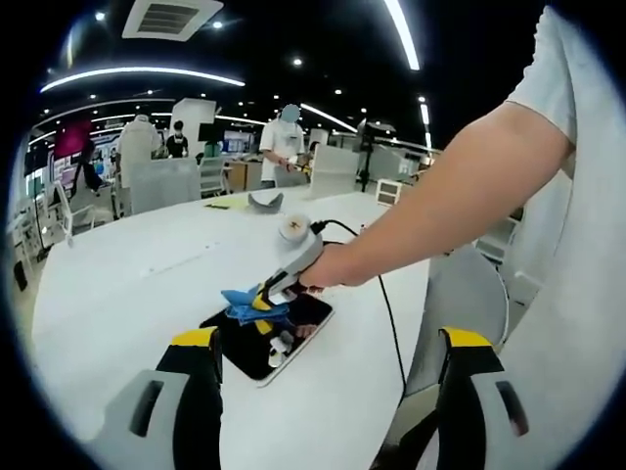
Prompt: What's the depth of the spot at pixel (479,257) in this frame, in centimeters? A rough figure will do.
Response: I'd estimate 44 cm.

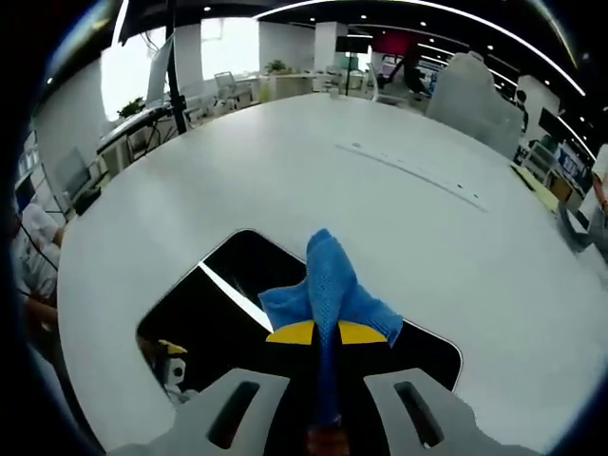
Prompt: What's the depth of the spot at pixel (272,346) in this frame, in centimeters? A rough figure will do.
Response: I'd estimate 8 cm.

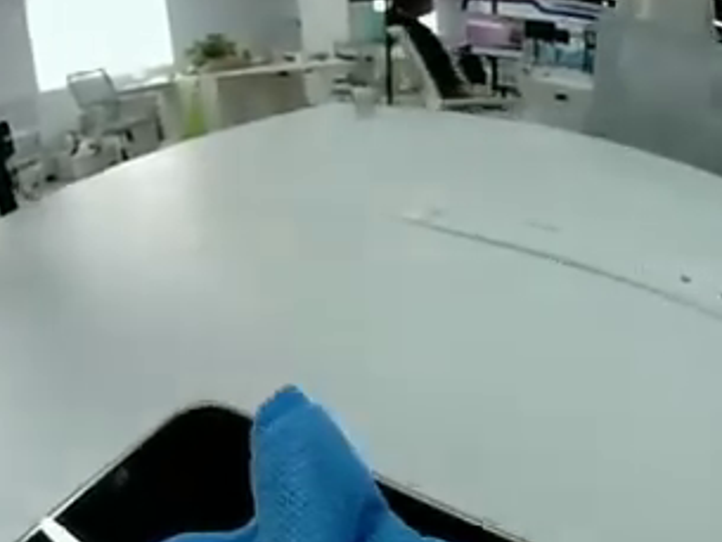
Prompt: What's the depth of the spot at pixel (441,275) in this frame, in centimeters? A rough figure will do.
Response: I'd estimate 30 cm.

